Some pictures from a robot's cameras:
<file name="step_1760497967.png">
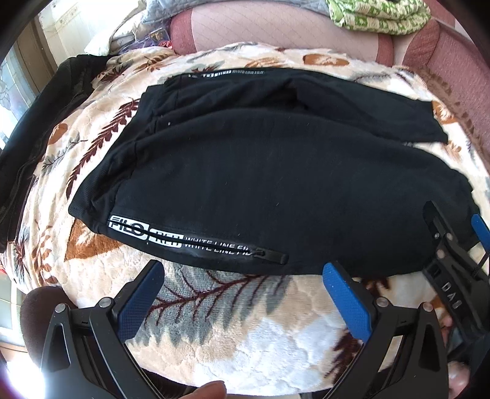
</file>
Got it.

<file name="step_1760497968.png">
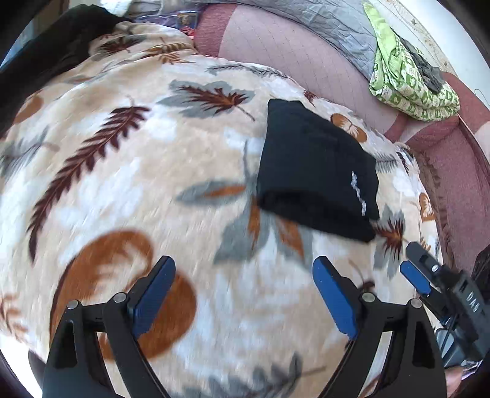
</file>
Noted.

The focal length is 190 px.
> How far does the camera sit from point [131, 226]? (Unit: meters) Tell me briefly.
The photo places point [131, 226] at a depth of 0.146 m.
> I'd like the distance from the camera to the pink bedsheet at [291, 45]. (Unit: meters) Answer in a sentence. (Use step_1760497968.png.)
Relative to the camera, the pink bedsheet at [291, 45] sits at a depth of 0.361 m.
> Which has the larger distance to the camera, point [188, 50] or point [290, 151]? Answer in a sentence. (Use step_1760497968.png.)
Of point [188, 50] and point [290, 151], the one sitting further away is point [188, 50].
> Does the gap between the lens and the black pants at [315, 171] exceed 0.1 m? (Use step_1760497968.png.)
Yes.
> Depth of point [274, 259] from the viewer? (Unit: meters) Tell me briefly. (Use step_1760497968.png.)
In camera coordinates, point [274, 259] has a depth of 0.178 m.
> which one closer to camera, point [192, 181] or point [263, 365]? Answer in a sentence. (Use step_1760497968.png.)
Comparing point [192, 181] and point [263, 365], the smaller distance from the camera belongs to point [263, 365].
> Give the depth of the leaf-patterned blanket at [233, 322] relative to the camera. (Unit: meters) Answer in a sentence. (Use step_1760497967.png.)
The range from the camera to the leaf-patterned blanket at [233, 322] is 0.114 m.
